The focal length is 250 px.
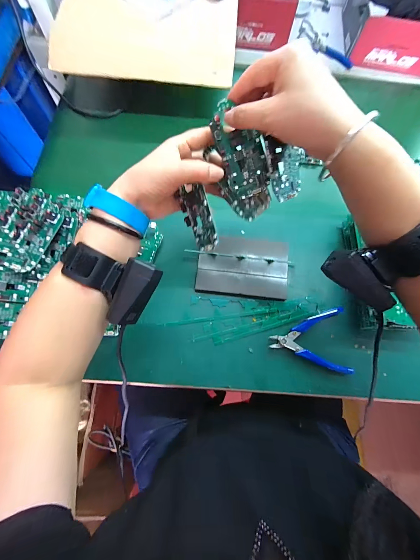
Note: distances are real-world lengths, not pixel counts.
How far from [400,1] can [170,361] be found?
865 mm

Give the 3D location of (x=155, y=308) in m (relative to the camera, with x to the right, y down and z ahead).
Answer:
(-0.088, 0.045, 0.391)

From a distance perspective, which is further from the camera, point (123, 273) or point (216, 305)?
point (216, 305)

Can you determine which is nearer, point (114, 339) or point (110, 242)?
point (110, 242)

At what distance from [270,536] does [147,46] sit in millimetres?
756

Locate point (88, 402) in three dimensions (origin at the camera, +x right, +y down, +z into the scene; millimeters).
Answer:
(-270, 273, 545)

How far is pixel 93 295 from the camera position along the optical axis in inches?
9.67

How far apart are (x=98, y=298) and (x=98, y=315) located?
18 millimetres

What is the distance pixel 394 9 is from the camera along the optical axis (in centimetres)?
53.3

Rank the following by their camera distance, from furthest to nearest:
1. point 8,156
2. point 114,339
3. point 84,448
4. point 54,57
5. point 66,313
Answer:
point 8,156, point 84,448, point 54,57, point 114,339, point 66,313

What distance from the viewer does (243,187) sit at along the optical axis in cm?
27.8

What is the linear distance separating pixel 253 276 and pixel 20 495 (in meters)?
0.348

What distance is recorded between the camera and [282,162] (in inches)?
10.40

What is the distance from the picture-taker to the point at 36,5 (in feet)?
1.637

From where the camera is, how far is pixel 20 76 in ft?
1.933

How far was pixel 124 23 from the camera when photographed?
0.480 metres

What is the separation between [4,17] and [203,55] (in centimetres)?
39.6

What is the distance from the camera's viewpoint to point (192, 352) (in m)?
0.372

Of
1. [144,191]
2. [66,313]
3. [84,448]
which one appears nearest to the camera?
[66,313]

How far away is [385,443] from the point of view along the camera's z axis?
0.425 metres

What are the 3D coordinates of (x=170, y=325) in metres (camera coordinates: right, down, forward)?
(-0.061, 0.070, 0.384)

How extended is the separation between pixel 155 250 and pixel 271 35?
0.579 metres

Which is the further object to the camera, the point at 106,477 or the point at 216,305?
the point at 106,477
